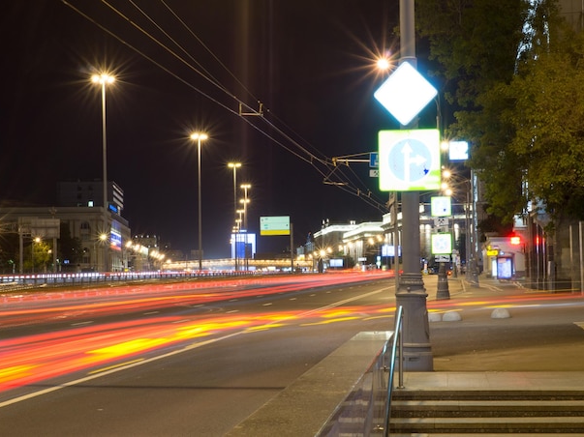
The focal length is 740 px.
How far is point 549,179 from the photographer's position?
21644mm

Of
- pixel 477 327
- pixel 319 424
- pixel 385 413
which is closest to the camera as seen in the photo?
pixel 319 424

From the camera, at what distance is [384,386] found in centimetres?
758

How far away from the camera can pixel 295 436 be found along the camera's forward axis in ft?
15.4

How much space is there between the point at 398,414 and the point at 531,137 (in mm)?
14630

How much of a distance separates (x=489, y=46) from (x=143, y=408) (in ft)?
64.2

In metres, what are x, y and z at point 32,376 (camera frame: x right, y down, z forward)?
(-4.48, 2.73, 12.77)

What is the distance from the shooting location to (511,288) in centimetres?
4757

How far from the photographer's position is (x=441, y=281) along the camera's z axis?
115 feet

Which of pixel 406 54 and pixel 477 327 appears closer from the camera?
pixel 406 54

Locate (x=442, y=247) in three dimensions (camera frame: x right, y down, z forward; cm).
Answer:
(779, 153, 3844)

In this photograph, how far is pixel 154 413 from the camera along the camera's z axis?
945 centimetres

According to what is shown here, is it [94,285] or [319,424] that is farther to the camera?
[94,285]

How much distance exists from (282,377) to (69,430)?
4.47 meters

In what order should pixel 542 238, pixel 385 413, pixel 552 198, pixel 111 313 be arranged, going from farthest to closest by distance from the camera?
pixel 542 238 → pixel 111 313 → pixel 552 198 → pixel 385 413

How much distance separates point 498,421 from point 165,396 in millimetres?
4679

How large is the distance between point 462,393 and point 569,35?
1648cm

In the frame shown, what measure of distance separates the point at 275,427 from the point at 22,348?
13.4m

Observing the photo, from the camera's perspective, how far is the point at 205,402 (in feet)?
33.2

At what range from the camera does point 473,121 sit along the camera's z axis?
26092mm

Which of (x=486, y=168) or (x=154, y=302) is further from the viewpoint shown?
(x=154, y=302)

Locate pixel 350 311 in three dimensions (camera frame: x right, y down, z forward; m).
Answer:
(2.25, 3.62, 28.73)

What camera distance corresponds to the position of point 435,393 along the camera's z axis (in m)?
9.28
